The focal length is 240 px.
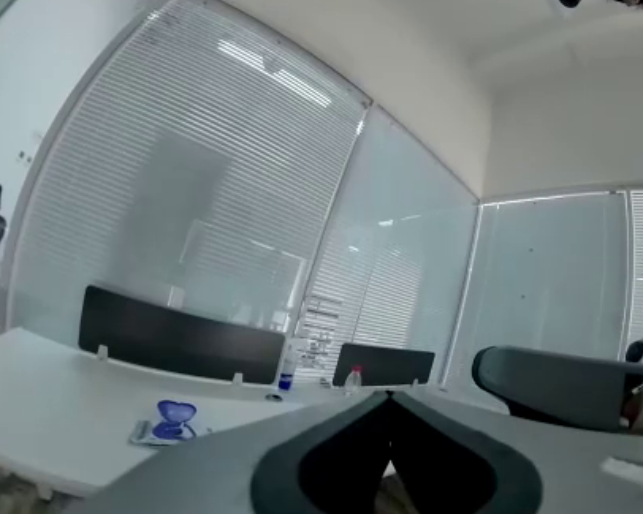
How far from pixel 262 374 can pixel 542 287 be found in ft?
5.511

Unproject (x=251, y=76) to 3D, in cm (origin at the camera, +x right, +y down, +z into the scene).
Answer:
(-35.5, -80.3, 98.3)

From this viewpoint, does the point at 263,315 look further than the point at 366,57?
No

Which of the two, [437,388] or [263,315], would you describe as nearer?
[263,315]

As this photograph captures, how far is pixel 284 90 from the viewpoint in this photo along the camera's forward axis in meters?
1.049

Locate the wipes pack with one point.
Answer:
(168, 427)

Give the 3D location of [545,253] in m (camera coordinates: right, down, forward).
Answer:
(1.445, -0.055, 1.129)

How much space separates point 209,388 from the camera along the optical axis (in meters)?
0.819

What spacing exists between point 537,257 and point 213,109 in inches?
78.05

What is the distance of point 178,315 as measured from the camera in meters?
0.837

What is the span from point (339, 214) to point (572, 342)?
151.6cm

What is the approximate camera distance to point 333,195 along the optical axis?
115.9 centimetres

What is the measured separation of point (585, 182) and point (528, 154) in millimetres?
581

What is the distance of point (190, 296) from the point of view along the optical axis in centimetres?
89.9

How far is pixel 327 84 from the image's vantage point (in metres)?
1.135

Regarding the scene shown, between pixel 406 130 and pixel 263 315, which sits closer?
pixel 263 315

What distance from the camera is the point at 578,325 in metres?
0.819

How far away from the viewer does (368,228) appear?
4.052ft
